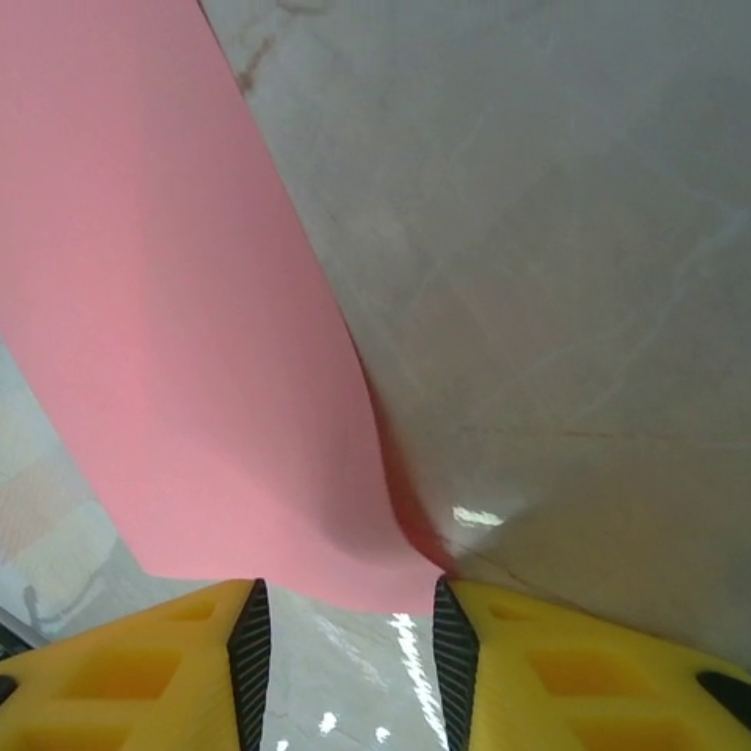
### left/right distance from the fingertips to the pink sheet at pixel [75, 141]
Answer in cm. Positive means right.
-3.9

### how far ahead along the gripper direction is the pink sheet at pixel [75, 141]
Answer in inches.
1.0

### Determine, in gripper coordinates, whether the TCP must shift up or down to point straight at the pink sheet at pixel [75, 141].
up

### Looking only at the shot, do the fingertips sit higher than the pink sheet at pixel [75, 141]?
no

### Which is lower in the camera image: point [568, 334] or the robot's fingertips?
the robot's fingertips

